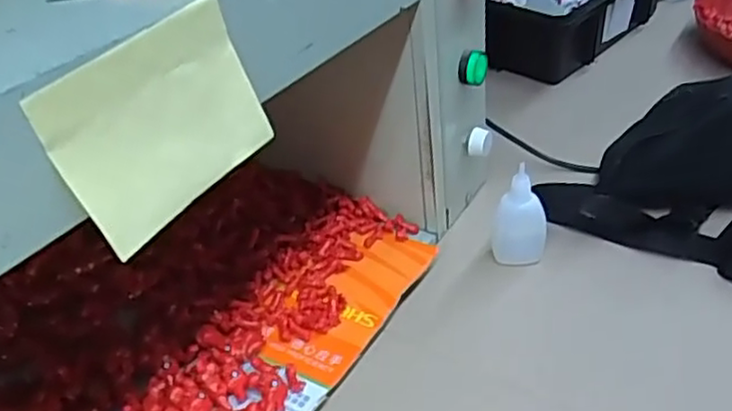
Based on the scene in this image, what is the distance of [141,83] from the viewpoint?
0.300 meters

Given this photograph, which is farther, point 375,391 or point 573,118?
point 573,118

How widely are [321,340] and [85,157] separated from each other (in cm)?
26.4

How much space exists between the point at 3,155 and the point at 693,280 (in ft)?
1.628

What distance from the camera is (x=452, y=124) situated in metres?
0.612

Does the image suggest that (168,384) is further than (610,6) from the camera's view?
No

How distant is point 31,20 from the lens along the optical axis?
0.311 metres

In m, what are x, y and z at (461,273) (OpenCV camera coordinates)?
(0.081, 0.057, 0.568)

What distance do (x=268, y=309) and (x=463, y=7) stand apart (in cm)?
32.1

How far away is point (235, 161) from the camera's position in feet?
1.130

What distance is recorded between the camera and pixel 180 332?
51.3 centimetres

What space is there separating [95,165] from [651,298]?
438 mm

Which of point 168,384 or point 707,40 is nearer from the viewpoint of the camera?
point 168,384

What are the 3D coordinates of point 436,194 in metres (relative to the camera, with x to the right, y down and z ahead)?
(0.063, -0.010, 0.598)

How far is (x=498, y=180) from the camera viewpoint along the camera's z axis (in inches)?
26.51

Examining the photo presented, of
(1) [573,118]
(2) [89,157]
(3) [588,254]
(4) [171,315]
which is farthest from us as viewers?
(1) [573,118]

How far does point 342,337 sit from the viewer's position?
507mm

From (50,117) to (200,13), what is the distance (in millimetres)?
82

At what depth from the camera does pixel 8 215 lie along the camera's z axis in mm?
267

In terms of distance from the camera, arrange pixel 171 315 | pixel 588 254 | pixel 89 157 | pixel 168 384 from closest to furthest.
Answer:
pixel 89 157
pixel 168 384
pixel 171 315
pixel 588 254

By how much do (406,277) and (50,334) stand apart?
0.264m

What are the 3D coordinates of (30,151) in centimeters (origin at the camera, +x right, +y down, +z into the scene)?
(-12.0, -2.0, 26.7)

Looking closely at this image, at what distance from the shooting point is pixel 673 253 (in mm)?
560
